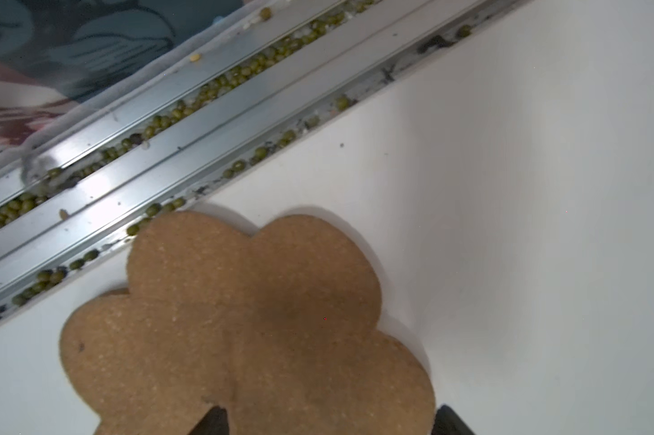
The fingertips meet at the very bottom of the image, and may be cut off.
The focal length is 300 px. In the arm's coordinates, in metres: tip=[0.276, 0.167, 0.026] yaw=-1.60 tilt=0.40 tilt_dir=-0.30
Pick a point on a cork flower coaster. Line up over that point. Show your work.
Cork flower coaster: pixel (243, 320)
Going straight down, the gripper lands at: (321, 398)
Error right in the picture ≈ -0.027 m
Error up in the picture ≈ 0.027 m
Picture right, in the arm's axes = (cos(yaw), sin(yaw)) = (cos(-1.60), sin(-1.60)) = (-0.029, -1.000)
Picture up, in the arm's axes = (-sin(yaw), cos(yaw)) = (1.000, -0.029)
Move = error right × picture right + error up × picture up = -0.027 × (-0.029, -1.000) + 0.027 × (1.000, -0.029) = (0.028, 0.026) m
Target = tip + move = (0.276, 0.167) + (0.028, 0.026) = (0.304, 0.193) m
Length of the move = √(0.028² + 0.026²) = 0.038 m
Lined up before the move (within 0.02 m)? 0.038 ≥ 0.02, so no
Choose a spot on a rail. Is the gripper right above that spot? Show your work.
Rail: pixel (85, 180)
Going straight down, the gripper lands at: (321, 398)
Error right in the picture ≈ -0.106 m
Error up in the picture ≈ 0.075 m
Picture right, in the arm's axes = (cos(yaw), sin(yaw)) = (cos(-1.60), sin(-1.60)) = (-0.029, -1.000)
Picture up, in the arm's axes = (-sin(yaw), cos(yaw)) = (1.000, -0.029)
Move = error right × picture right + error up × picture up = -0.106 × (-0.029, -1.000) + 0.075 × (1.000, -0.029) = (0.078, 0.104) m
Target = tip + move = (0.276, 0.167) + (0.078, 0.104) = (0.354, 0.271) m
Length of the move = √(0.078² + 0.104²) = 0.130 m
Lined up (within 0.02 m)? 0.130 ≥ 0.02, so no
